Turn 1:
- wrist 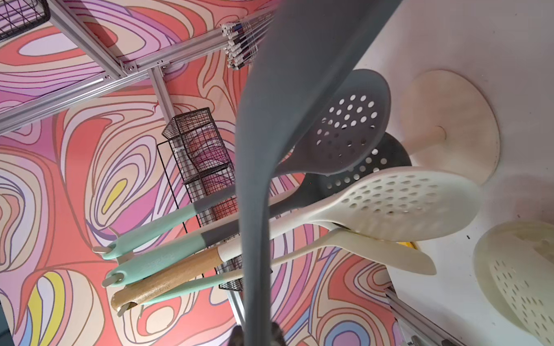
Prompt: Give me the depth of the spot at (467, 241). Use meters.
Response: about 0.385 meters

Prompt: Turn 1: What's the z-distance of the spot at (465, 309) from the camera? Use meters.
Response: about 0.439 meters

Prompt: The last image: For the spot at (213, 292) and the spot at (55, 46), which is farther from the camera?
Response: the spot at (213, 292)

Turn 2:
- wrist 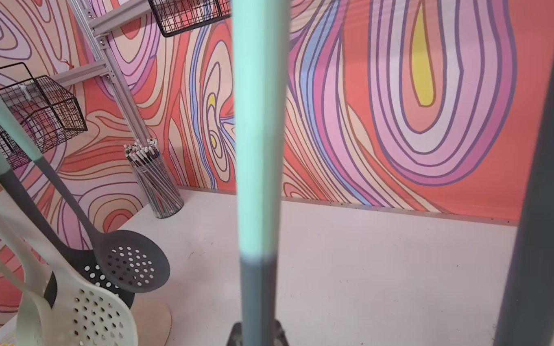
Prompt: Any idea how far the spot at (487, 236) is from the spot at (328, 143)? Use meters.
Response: about 0.297 meters

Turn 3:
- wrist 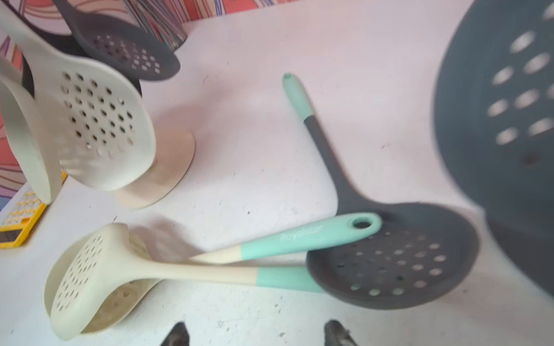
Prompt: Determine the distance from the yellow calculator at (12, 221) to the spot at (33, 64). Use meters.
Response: about 0.343 meters

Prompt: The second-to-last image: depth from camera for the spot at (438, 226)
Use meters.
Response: about 0.489 meters

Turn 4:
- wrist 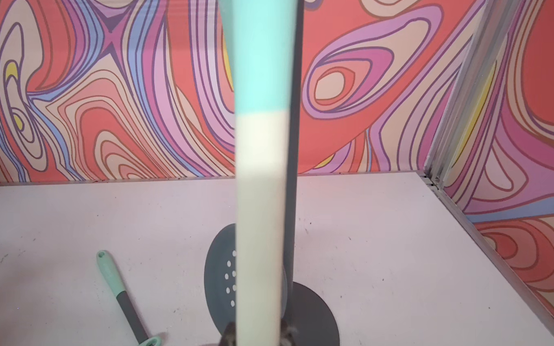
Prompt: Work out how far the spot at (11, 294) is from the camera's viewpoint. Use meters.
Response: about 0.379 meters

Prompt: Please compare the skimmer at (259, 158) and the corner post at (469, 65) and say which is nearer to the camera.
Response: the skimmer

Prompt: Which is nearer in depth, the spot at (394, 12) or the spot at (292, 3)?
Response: the spot at (292, 3)

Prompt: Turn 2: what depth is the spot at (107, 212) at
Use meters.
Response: about 0.754 meters

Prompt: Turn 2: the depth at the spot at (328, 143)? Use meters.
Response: about 0.582 meters

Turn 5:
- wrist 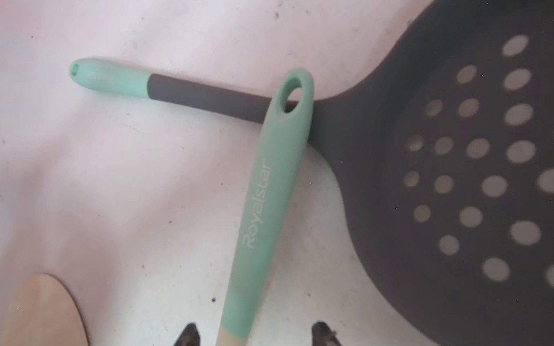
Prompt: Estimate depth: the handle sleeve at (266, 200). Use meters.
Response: about 0.116 meters

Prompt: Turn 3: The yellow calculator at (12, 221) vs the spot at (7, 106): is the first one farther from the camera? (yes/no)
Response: yes

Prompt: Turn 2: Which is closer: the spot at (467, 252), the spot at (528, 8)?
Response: the spot at (528, 8)

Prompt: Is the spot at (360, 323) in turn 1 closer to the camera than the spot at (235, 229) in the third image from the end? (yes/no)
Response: no

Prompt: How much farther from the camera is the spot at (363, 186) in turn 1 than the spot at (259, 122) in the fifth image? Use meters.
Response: 0.107 meters

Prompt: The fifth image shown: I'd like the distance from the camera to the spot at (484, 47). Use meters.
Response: about 0.090 meters

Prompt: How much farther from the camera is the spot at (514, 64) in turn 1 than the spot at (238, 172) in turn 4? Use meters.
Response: 0.188 meters

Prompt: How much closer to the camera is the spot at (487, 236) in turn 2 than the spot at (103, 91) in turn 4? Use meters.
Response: 0.098 meters

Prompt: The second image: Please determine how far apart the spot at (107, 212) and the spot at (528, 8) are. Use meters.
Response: about 0.936 meters

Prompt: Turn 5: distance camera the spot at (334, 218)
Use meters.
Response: about 0.130 meters

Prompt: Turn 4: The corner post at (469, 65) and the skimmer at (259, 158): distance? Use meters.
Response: about 0.652 meters

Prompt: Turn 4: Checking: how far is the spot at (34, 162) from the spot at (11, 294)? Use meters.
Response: about 0.345 meters

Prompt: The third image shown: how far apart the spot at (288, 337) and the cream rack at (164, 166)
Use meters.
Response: about 0.268 meters

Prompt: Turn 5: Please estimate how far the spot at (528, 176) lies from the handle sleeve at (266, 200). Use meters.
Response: about 0.081 meters

